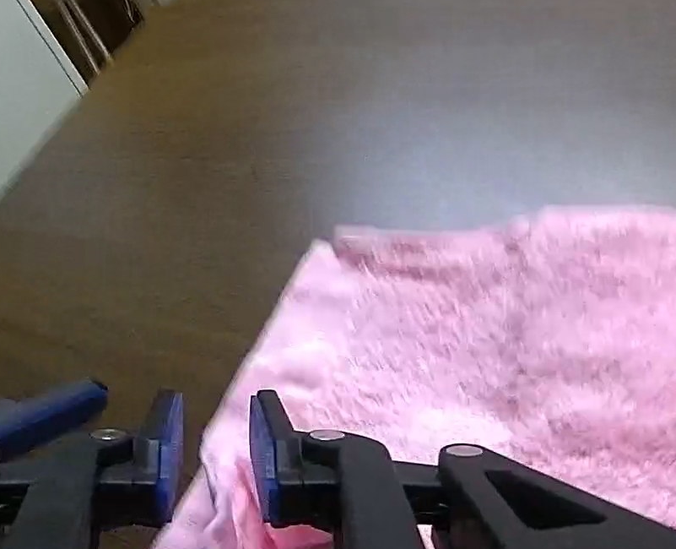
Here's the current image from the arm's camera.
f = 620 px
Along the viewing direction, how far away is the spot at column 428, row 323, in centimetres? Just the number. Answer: 19.3
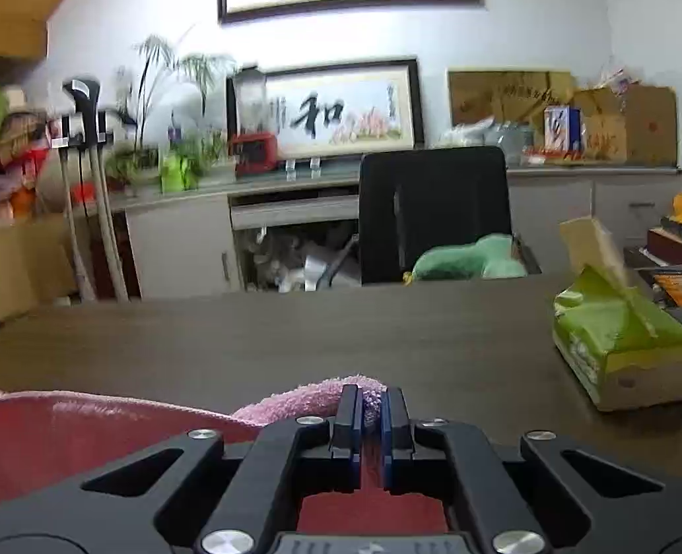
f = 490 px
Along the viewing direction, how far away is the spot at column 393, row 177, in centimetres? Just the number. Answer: 140.6
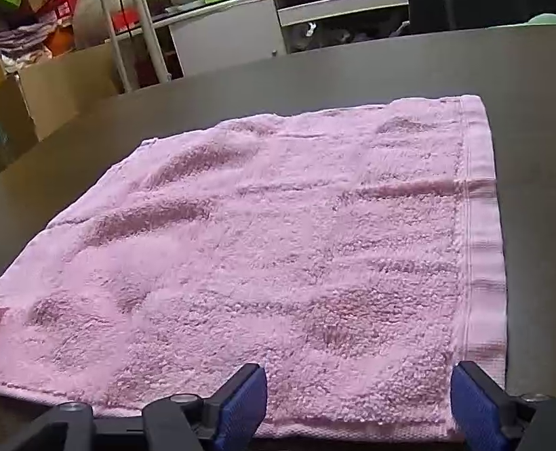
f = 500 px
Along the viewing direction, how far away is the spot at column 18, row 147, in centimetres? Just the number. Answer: 162.4
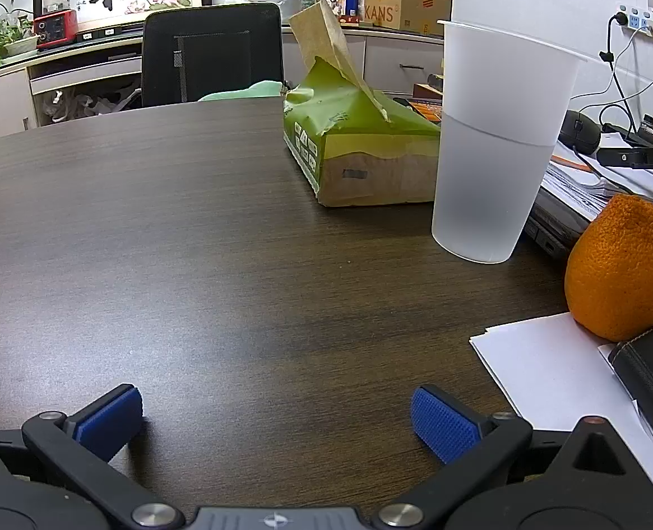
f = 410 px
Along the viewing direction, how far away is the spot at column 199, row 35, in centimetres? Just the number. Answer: 110.5
